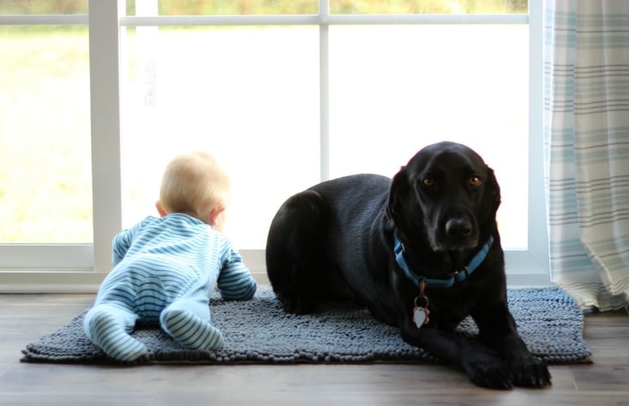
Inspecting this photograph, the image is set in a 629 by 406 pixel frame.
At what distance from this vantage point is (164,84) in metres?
3.29

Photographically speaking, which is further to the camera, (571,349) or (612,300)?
(612,300)

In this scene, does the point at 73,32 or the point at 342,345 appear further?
the point at 73,32

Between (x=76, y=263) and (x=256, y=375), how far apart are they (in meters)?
1.36

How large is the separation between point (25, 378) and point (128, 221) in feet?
3.83

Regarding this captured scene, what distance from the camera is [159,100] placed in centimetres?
330

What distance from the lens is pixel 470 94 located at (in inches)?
128

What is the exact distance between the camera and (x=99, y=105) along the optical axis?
3.21 m

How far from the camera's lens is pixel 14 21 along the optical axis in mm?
3268

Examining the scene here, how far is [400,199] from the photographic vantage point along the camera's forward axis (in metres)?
2.43

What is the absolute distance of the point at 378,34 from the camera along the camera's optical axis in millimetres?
3229

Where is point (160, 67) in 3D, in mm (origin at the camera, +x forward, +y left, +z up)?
(3289, 553, 487)

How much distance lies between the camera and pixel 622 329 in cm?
264

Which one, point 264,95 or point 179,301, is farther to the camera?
point 264,95

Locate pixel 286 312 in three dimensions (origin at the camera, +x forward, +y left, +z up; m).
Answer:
(2.82, 0.09, -0.34)

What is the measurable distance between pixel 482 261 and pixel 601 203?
2.47 feet

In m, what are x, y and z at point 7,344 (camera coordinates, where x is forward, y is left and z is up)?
(2.53, 0.85, -0.39)

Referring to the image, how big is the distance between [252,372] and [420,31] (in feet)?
4.95

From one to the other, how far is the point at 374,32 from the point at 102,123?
3.32 ft

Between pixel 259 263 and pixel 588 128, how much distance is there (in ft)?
4.06

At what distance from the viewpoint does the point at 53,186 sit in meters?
3.33
